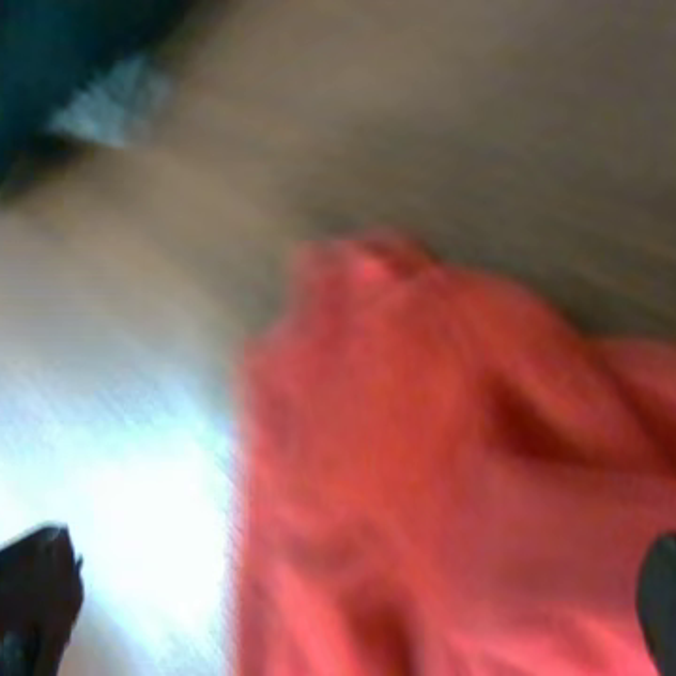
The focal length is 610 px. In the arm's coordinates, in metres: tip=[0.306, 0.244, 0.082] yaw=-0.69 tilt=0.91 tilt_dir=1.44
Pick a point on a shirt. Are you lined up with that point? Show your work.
Shirt: pixel (517, 432)
Spot straight below the gripper: (511, 549)
Error right in the image: about 0.001 m
Error up in the image: about 0.029 m
Image right, in the arm's axes = (cos(yaw), sin(yaw)) = (cos(-0.69), sin(-0.69)) = (0.771, -0.637)
Image up, in the arm's axes = (-sin(yaw), cos(yaw)) = (0.637, 0.771)
Move = error right * image right + error up * image up = 0.001 * (0.771, -0.637) + 0.029 * (0.637, 0.771) = (0.019, 0.022) m
New position = tip + move = (0.306, 0.244) + (0.019, 0.022) = (0.325, 0.266) m
Length of the move = sqrt(0.019^2 + 0.022^2) = 0.029 m
Lined up (within 0.02 m)? 0.029 >= 0.02, so no
